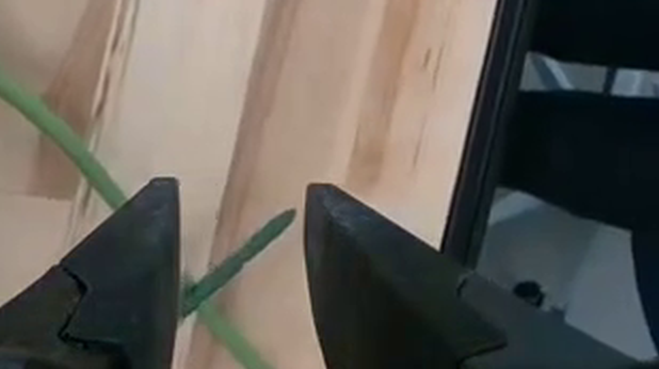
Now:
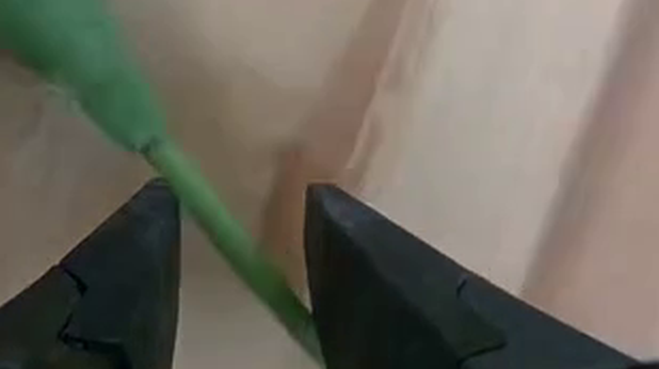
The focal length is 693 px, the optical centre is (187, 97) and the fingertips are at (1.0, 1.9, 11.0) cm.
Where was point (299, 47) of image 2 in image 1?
[51, 19]
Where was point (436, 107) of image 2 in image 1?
[146, 59]
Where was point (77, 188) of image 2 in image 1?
out of view
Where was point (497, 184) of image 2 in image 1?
[200, 105]
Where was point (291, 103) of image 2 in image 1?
[47, 65]
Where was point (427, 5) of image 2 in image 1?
out of view
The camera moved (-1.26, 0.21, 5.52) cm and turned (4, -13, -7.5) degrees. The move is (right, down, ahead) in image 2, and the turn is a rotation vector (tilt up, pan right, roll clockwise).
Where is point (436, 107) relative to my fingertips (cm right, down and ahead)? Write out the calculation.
Same point in image 1: (146, 59)
Lens distortion: small
Without the rotation = (146, 59) rotated by (-4, 13, 7.5) degrees = (306, 113)
Shift in x = 306 - 436 = -130 px
Pixels from centre = 306 - 187 = 119 px
Depth = (focal length · move right - pixels from centre · move ahead) / shift = (693 · (-1.26) - 119 · 5.52) / (-130) = (-873.18 - 656.88) / (-130) = -1530.06 / (-130) = 11.8 cm
Right of the camera = (x - centre x) · depth / focal length = (436 - 187) · 11.8 / 693 = 4.2 cm
Down from the camera = (y - centre y) · depth / focal length = (107 - 97) · 11.8 / 693 = 0.2 cm
Offset = (right, down, depth) - fingertips = (4.2, 0.2, 11.8) - (1.0, 1.9, 11.0) = (3.2, -1.7, 0.8) cm
Between the fingers? maybe
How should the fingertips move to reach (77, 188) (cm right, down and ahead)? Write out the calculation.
Same point in image 1: out of view, so can't triangulate
Depth by eye ≈ 10.7 cm
Right of the camera = (x - centre x) · depth / focal length = (77 - 187) · 10.7 / 693 = -1.7 cm
Down from the camera = (y - centre y) · depth / focal length = (188 - 97) · 10.7 / 693 = 1.4 cm
Offset = (right, down, depth) - fingertips = (-1.7, 1.4, 10.7) - (1.0, 1.9, 11.0) = (-2.7, -0.5, -0.3) cm
Between the fingers? maybe
